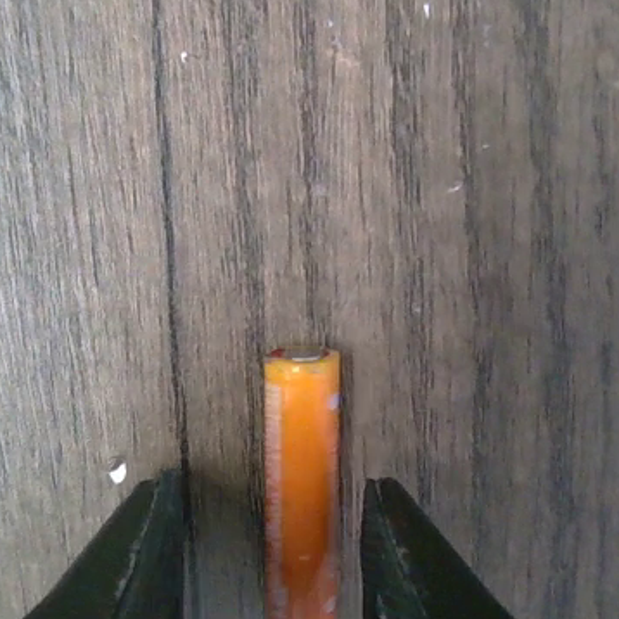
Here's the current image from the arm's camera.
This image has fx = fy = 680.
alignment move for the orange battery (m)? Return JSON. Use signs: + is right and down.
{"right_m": 0.000, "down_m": -0.003}

